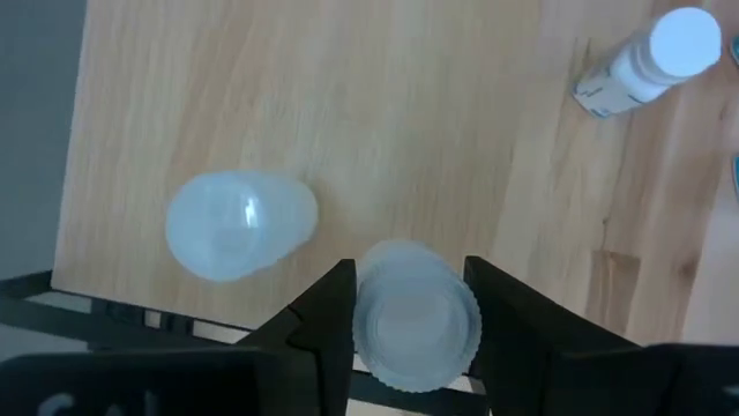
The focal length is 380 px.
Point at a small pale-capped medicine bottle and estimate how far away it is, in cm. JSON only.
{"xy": [671, 51], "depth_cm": 21.1}
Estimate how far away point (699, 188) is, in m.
0.293
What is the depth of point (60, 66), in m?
1.004
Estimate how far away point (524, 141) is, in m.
0.299
